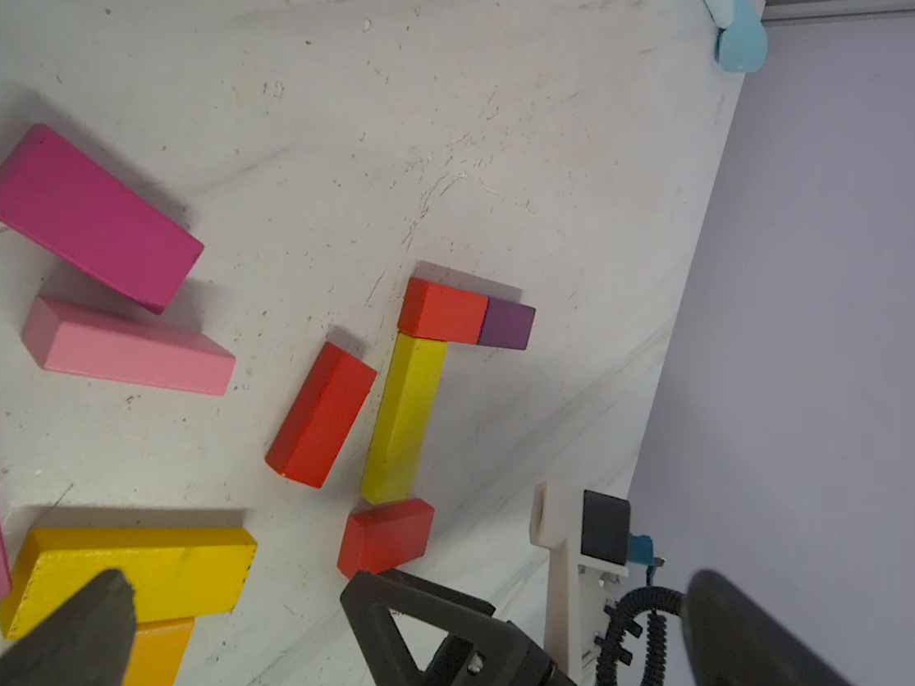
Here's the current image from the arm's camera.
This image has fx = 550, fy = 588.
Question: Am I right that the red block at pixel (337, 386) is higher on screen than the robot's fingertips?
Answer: yes

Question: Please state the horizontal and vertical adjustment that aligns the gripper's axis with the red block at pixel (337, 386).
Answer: left 37 mm, then down 70 mm

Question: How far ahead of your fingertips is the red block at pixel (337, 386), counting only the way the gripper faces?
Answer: 154 mm

